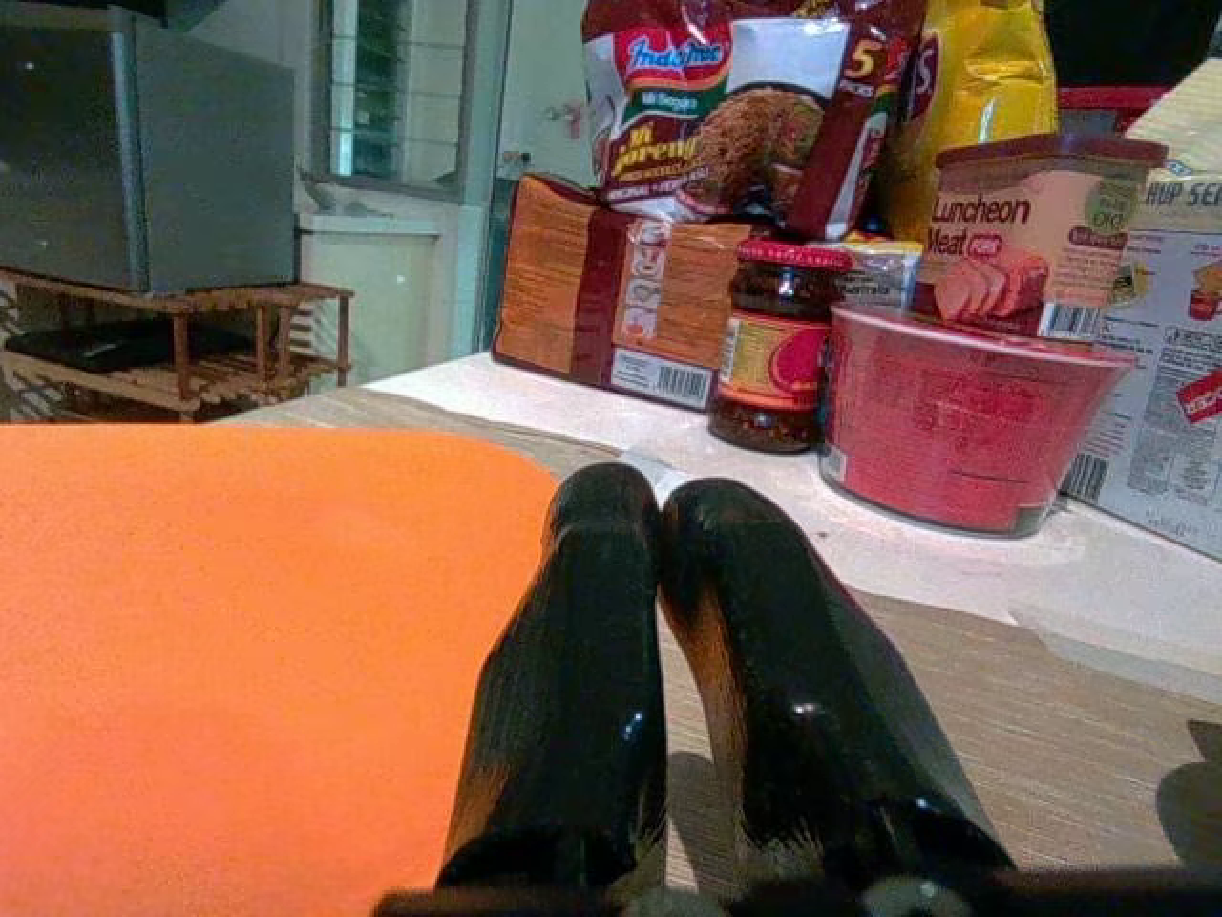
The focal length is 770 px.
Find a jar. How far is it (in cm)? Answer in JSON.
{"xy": [787, 285], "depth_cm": 39.4}
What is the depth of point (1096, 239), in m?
0.300
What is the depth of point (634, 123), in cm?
46.3
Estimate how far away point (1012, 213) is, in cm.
30.9
